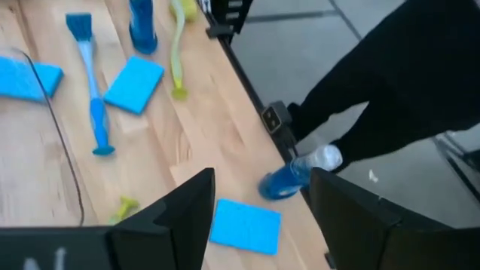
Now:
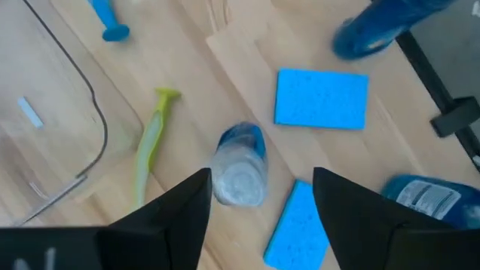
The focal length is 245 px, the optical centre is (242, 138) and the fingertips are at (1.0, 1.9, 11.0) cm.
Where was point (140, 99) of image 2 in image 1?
[104, 203]
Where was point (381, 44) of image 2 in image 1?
[289, 193]
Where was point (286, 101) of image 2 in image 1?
[221, 224]
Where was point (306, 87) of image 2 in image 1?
[237, 216]
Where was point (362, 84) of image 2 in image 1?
[275, 220]
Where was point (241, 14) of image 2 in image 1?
[199, 156]
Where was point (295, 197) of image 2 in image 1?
out of view
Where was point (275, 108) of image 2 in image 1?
[212, 228]
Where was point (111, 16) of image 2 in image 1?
[104, 139]
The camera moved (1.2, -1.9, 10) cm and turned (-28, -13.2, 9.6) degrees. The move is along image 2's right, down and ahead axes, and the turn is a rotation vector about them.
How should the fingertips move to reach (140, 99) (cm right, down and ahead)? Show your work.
Match in image 1: (104, 203)
Lens distortion: small
With the camera's turn undone = (104, 203) rotated by (28, 13.2, -9.6) degrees = (175, 96)
Disparity in x = 175 − 140 = 35 px
Pixels from centre = 175 − 242 = -67 px
Depth = (focal length × move right − pixels from centre × move ahead) / disparity = (245 × 1.2 − (-67) × 10) / 35 = (294 − (-670)) / 35 = 964 / 35 = 27.5 cm
Right of the camera = (x − centre x) × depth / focal length = (140 − 242) × 27.5 / 245 = -11.4 cm
Down from the camera = (y − centre y) × depth / focal length = (99 − 138) × 27.5 / 245 = -4.4 cm
From the fingertips = (right, down, depth) − fingertips = (-11.4, -4.4, 27.5) − (1.0, 1.9, 11.0) = (-12.4, -6.3, 16.5) cm
Between the fingers? no
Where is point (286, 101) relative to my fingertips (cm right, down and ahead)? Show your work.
Match in image 1: (221, 224)
Lens distortion: small
With the camera's turn undone = (221, 224) rotated by (28, 13.2, -9.6) degrees = (282, 98)
Disparity in x = 282 − 286 = -4 px, too small to triangulate
Depth by eye ≈ 27.8 cm
Right of the camera = (x − centre x) × depth / focal length = (286 − 242) × 27.8 / 245 = 5.0 cm
Down from the camera = (y − centre y) × depth / focal length = (101 − 138) × 27.8 / 245 = -4.2 cm
From the fingertips = (right, down, depth) − fingertips = (5.0, -4.2, 27.8) − (1.0, 1.9, 11.0) = (4.0, -6.1, 16.8) cm
Between the fingers? no
